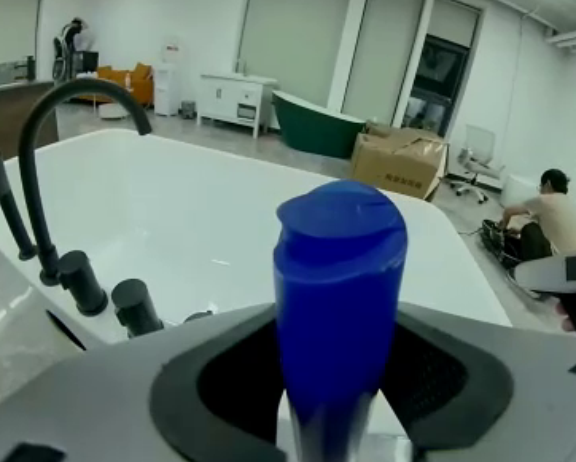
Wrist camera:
The distance between the lens and the surface at (x=369, y=107) is three hundred one centimetres.
From the viewpoint of this photo, the surface at (x=179, y=163) is ninety centimetres away.
Of the surface at (x=206, y=206) and the surface at (x=500, y=204), the camera is closer to the surface at (x=206, y=206).
The z-distance from the camera to the surface at (x=172, y=59) is three hundred eleven centimetres.
